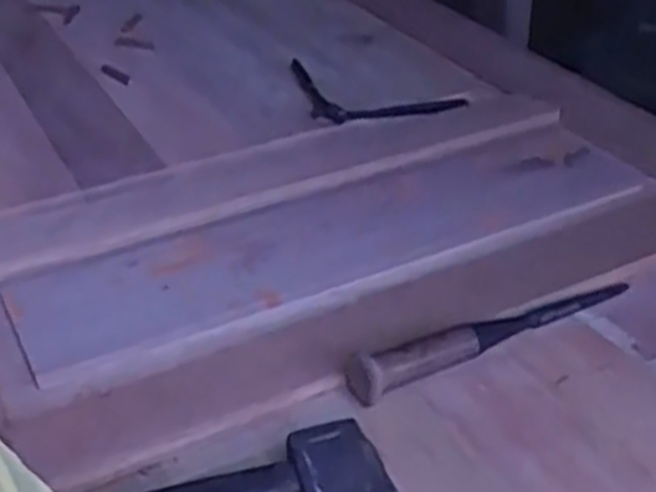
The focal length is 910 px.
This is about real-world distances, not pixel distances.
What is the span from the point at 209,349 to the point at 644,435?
396 mm

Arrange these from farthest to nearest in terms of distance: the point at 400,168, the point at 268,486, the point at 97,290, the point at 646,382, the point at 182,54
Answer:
the point at 182,54
the point at 400,168
the point at 97,290
the point at 646,382
the point at 268,486

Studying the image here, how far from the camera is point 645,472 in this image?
71.9 cm

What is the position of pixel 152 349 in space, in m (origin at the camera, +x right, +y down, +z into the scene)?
(-0.166, 0.098, 0.869)

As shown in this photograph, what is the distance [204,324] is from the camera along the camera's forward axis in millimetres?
883

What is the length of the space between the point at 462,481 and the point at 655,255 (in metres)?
0.393

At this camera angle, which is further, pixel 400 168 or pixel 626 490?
pixel 400 168

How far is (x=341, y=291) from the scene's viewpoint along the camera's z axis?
0.947 meters

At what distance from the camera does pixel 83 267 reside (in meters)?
0.986

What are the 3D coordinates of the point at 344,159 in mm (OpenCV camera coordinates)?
(22, -112, 1184)

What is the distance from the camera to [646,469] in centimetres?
72.2

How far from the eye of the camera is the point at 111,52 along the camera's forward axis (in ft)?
4.892

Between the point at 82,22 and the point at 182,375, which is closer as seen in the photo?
the point at 182,375

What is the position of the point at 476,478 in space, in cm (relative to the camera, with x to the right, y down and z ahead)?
(11.7, 18.4, 71.7)

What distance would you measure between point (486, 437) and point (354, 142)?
55.0 cm

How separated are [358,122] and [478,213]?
0.890ft

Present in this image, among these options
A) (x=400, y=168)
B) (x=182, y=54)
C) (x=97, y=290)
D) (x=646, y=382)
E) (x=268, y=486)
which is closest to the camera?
(x=268, y=486)

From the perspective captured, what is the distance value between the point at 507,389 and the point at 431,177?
1.232 ft

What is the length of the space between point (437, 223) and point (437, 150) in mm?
158

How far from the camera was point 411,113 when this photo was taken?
4.089ft

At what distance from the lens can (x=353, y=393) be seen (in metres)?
0.803

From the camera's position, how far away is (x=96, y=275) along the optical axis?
0.972 metres

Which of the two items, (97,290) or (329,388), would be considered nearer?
(329,388)
